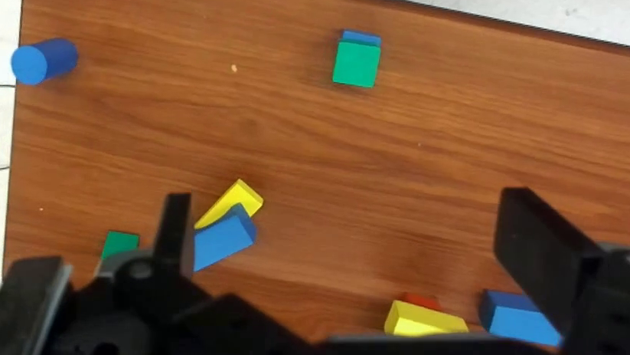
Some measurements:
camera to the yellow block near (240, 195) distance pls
Around 48.9 cm.

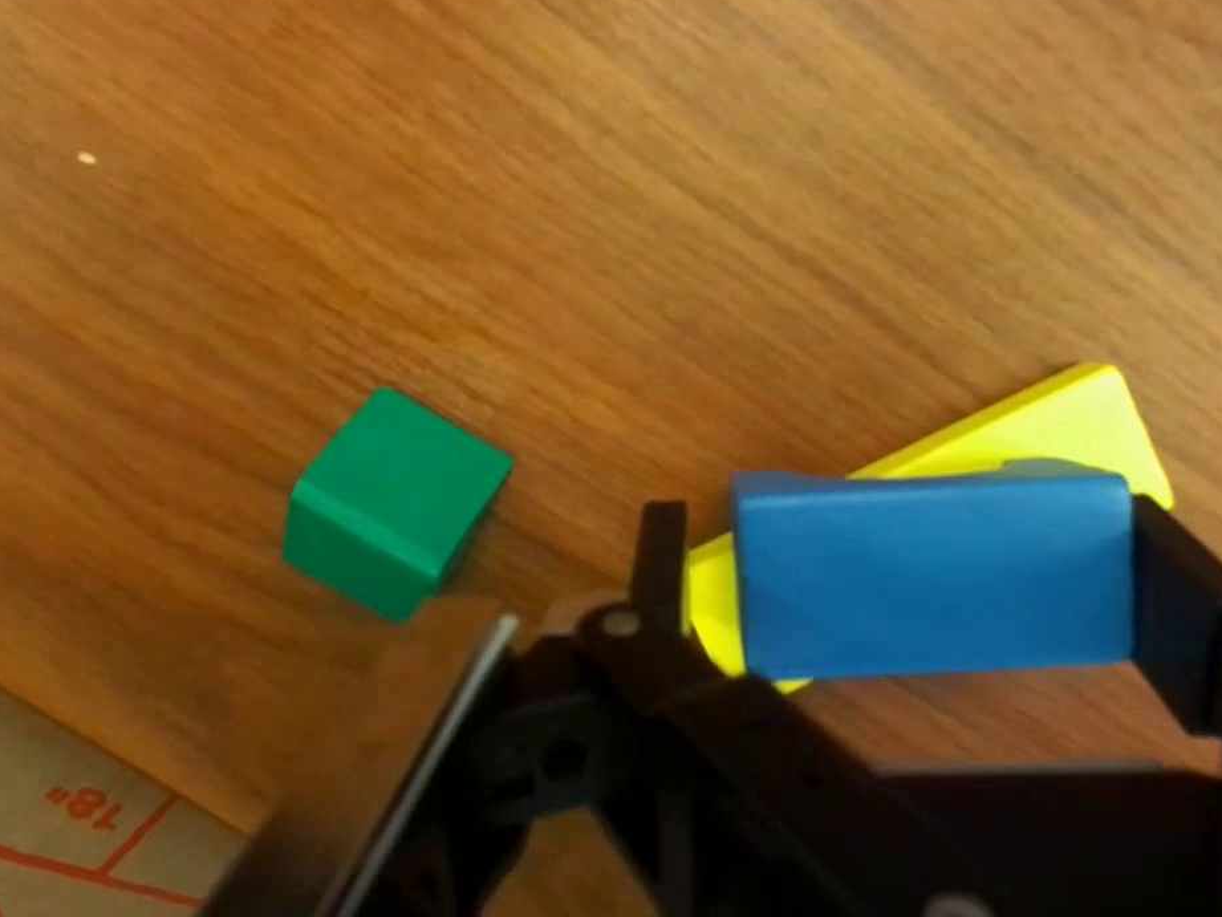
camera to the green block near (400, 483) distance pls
Around 17.6 cm.

